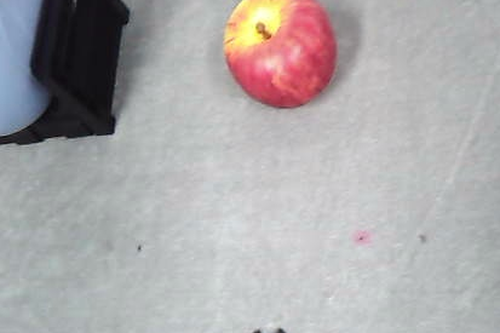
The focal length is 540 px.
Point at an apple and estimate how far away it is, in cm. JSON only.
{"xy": [279, 34], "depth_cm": 34.2}
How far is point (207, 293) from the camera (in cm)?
37.2
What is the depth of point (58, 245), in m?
0.421
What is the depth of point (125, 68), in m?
0.456
